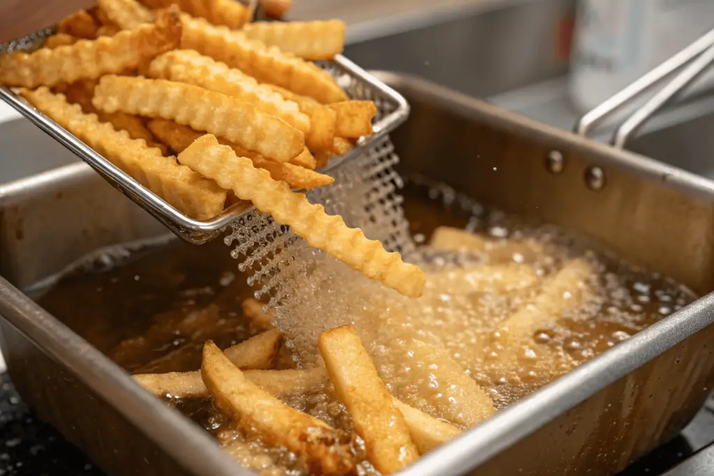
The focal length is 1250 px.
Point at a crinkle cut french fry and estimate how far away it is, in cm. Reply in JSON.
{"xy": [302, 216], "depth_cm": 38.7}
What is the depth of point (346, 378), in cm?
37.5
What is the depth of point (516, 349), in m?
0.447
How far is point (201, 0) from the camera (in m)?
0.467
